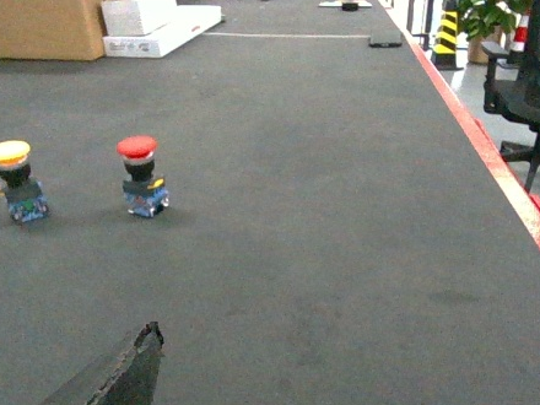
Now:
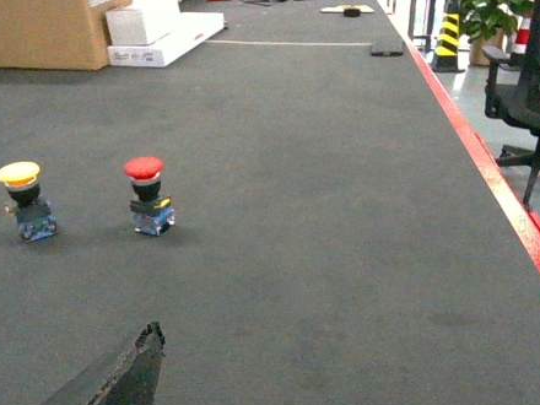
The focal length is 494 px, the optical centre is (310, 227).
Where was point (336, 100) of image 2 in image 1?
[334, 88]
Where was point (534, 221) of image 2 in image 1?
[536, 204]
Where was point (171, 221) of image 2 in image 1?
[165, 203]
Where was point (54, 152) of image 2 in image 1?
[47, 138]
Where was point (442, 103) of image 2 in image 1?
[441, 92]
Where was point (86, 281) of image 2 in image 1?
[77, 261]
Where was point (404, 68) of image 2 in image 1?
[403, 58]
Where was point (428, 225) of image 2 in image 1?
[428, 207]
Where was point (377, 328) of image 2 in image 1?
[375, 306]
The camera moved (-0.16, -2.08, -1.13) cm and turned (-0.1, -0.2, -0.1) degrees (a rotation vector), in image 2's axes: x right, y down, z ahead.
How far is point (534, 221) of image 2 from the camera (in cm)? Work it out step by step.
Same point in image 1: (536, 204)
Lens distortion: small
Corrected for the turn = (536, 204) rotated by (0.1, 0.2, 0.1) degrees = (538, 203)
Parallax in y = 203 - 221 = -18 px
Pixels from centre = 203 - 227 = -24 px
Depth = (focal length · move down - pixels from centre · move ahead) / parallax = (494 · (-2.08) - (-24) · (-1.13)) / (-18) = (-1027.52 - 27.12) / (-18) = -1054.64 / (-18) = 58.6 cm
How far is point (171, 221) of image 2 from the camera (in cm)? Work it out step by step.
Same point in image 1: (165, 203)
Lens distortion: small
Corrected for the turn = (165, 203) rotated by (0.1, 0.2, 0.1) degrees = (167, 202)
Parallax in y = 202 - 221 = -19 px
Pixels from centre = 202 - 227 = -25 px
Depth = (focal length · move down - pixels from centre · move ahead) / parallax = (494 · (-2.08) - (-25) · (-1.13)) / (-19) = (-1027.52 - 28.25) / (-19) = -1055.77 / (-19) = 55.6 cm
